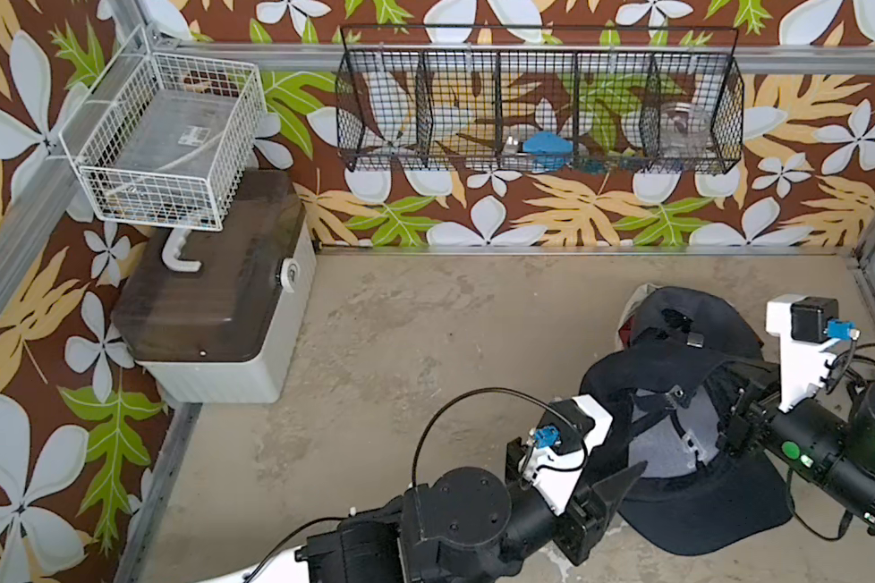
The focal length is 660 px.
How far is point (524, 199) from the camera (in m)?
1.19
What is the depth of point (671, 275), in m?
1.20
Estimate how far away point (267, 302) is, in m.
0.96
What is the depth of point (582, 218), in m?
1.22
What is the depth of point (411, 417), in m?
1.01
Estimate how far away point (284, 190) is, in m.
1.05
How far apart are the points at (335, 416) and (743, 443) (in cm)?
66.6
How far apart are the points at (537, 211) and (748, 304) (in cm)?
41.4
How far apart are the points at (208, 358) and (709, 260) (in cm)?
86.1
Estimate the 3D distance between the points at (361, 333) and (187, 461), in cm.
32.2
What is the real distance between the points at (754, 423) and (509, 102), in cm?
65.0
